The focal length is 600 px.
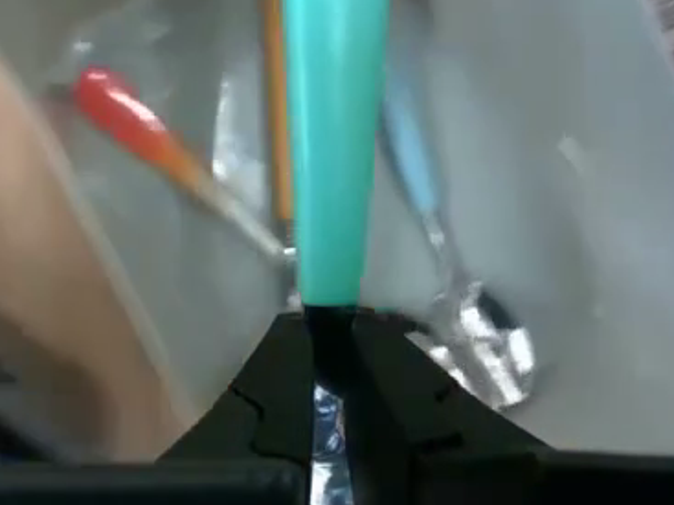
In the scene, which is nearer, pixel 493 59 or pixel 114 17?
pixel 114 17

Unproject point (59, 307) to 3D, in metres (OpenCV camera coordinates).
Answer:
(-0.090, 0.018, 0.185)

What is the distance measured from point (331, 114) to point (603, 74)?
0.130m

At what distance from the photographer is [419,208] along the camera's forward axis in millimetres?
212

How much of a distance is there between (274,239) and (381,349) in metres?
0.115

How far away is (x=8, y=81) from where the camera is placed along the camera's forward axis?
177 mm

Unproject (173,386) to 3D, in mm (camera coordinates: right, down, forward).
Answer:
(-55, 45, 196)

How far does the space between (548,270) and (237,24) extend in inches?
5.50

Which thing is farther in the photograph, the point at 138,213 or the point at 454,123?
the point at 454,123

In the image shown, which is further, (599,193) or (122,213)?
(599,193)

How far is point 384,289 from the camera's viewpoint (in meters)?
0.209

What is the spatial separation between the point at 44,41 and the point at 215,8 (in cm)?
5.6

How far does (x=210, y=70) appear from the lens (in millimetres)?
190

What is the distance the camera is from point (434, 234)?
0.700ft

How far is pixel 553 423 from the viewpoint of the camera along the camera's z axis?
0.212 meters

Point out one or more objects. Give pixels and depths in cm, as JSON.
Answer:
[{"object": "small metal spoon", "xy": [476, 327], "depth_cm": 20.9}]

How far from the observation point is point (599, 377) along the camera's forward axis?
0.207 m

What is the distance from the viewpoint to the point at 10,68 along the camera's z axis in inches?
6.95
